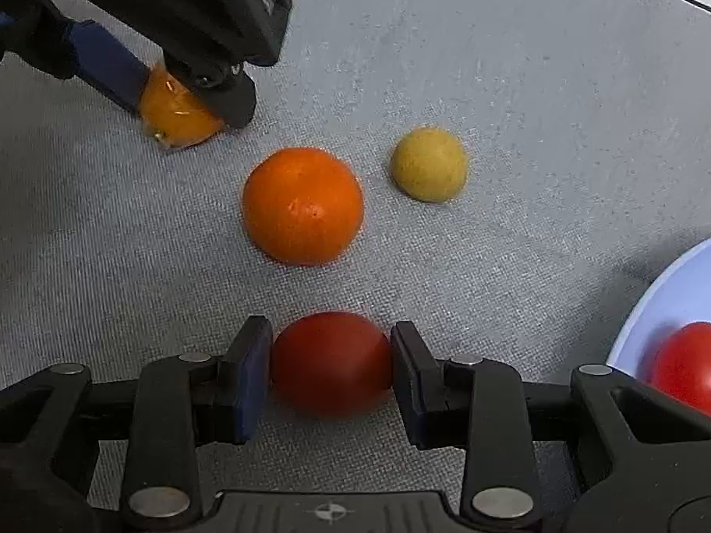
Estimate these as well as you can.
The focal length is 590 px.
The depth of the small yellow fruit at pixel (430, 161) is 7.7 inches.
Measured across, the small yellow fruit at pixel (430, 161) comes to 1.0 inches.
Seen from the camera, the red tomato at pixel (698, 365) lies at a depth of 5.5 inches.
